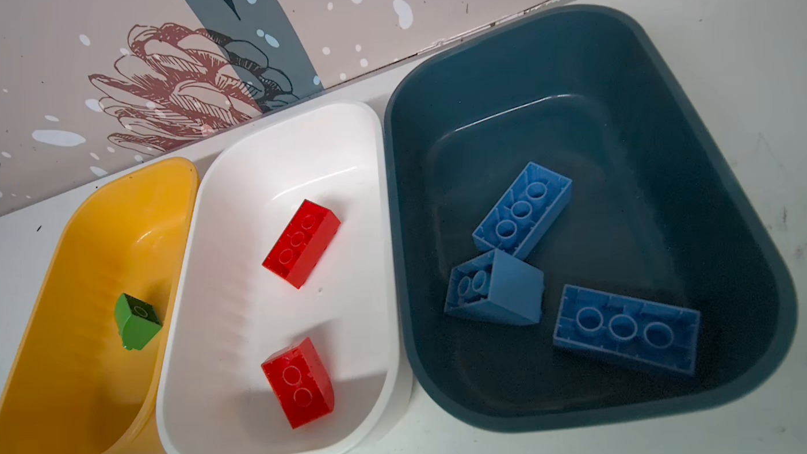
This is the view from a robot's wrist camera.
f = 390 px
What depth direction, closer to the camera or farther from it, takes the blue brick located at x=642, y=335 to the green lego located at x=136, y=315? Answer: farther
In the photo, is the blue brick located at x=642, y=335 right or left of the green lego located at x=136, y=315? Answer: right
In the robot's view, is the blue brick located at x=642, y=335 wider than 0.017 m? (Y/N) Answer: Y
